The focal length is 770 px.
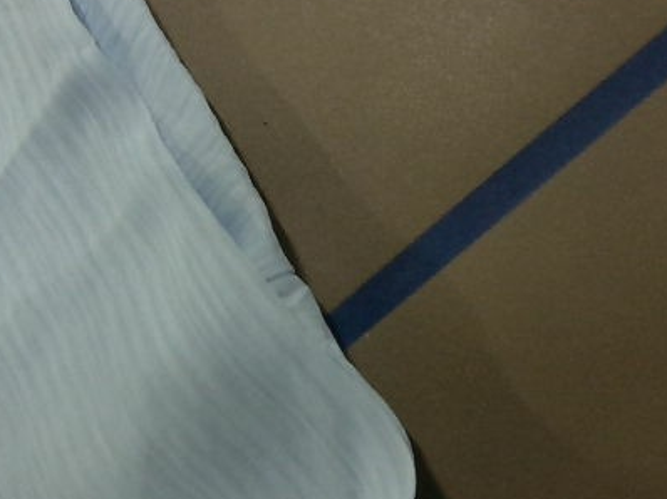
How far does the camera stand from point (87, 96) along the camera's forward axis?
0.220m

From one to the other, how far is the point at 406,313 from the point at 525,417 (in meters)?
0.037

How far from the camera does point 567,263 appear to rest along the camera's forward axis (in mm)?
183

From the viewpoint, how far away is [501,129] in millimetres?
192

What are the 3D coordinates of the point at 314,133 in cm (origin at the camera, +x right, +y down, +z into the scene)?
(-0.5, -3.1, 20.7)

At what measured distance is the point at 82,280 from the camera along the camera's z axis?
211 millimetres

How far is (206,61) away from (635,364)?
0.455 feet

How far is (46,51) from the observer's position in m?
0.228

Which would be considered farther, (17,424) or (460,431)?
(17,424)

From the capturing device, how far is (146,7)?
0.217 metres

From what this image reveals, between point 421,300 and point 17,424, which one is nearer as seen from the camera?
point 421,300

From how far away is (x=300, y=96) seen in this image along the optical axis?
210mm

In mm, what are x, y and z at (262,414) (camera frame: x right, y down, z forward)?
(-17, 40, 191)

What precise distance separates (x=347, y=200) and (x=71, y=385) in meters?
0.089

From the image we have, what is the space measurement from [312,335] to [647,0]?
0.377ft

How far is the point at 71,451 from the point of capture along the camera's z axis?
0.206 metres

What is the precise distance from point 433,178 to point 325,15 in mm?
56

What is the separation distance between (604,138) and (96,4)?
0.480 ft

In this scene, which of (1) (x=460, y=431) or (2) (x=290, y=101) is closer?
(1) (x=460, y=431)

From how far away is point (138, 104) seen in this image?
212 millimetres

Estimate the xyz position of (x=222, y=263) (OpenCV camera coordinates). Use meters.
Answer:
(-0.028, 0.004, 0.194)
